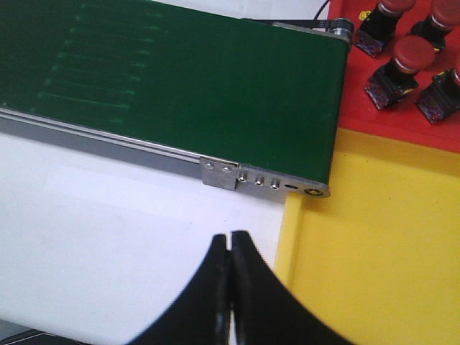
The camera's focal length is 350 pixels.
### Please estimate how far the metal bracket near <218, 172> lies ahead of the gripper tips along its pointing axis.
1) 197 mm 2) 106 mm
1

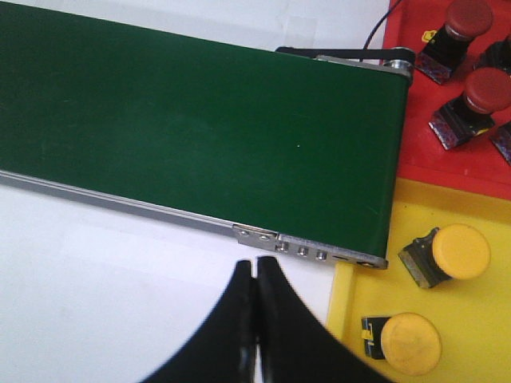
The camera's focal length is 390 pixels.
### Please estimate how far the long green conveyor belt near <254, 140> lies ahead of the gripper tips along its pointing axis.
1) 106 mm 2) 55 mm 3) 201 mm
3

